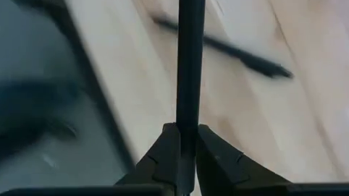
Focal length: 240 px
Depth ordering question: the spot at pixel [155, 10] in front of the black pen at [191, 38] relative to the camera?
no

Estimate the camera's range to the spot at pixel [98, 127].
263 millimetres

Camera distance of the spot at pixel [225, 84]?
227 millimetres

